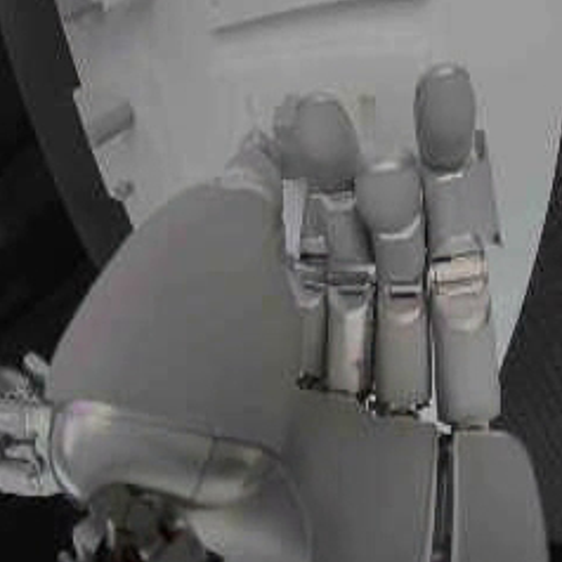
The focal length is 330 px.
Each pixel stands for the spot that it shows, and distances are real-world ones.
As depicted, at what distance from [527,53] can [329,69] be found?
78mm

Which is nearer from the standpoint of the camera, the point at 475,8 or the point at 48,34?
the point at 475,8

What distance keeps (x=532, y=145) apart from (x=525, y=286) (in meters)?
0.059

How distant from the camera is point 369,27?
0.102 m

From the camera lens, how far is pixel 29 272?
1.119 meters

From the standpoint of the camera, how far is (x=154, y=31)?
0.162 m

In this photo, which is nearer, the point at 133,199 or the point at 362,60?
the point at 362,60

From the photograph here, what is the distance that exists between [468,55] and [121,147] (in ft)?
0.892

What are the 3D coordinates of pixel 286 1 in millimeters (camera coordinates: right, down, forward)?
(3, -88, 107)

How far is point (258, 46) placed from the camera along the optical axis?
0.131 m

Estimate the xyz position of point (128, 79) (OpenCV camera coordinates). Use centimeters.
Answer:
(-11.6, -11.9, 20.5)

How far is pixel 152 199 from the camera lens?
0.272 metres

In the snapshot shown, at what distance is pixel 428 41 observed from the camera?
9.5 cm

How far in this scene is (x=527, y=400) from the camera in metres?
0.167

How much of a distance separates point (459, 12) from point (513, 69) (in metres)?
0.025

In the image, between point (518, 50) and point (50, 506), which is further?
point (50, 506)

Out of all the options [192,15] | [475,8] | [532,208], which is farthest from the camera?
[192,15]

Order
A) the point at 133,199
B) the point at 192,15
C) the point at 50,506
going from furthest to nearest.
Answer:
the point at 50,506, the point at 133,199, the point at 192,15

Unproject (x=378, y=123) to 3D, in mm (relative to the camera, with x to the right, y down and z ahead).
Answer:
(41, -50, 121)

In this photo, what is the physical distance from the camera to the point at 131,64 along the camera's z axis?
19.4 cm

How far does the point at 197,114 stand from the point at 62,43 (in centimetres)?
22.8

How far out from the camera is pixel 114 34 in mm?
188

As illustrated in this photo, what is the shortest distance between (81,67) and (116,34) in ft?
0.324
